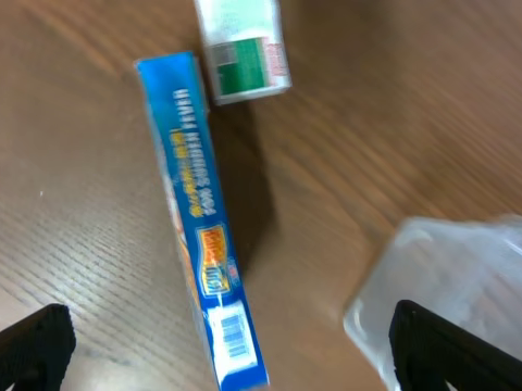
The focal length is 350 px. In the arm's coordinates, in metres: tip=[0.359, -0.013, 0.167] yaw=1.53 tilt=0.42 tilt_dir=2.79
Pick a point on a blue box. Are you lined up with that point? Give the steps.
Blue box: pixel (171, 79)
Going straight down, the gripper lands at: (200, 257)
Error right in the picture ≈ -0.014 m
Error up in the picture ≈ 0.083 m
Picture right, in the arm's axes = (cos(yaw), sin(yaw)) = (cos(1.53), sin(1.53)) = (0.041, 0.999)
Picture up, in the arm's axes = (-sin(yaw), cos(yaw)) = (-0.999, 0.041)
Move = error right * picture right + error up * picture up = -0.014 * (0.041, 0.999) + 0.083 * (-0.999, 0.041) = (-0.083, -0.011) m
New position = tip + move = (0.359, -0.013) + (-0.083, -0.011) = (0.276, -0.024) m
Distance to move = sqrt((-0.083)^2 + (-0.011)^2) = 0.084 m
Lined up (within 0.02 m)? 0.084 >= 0.02, so no
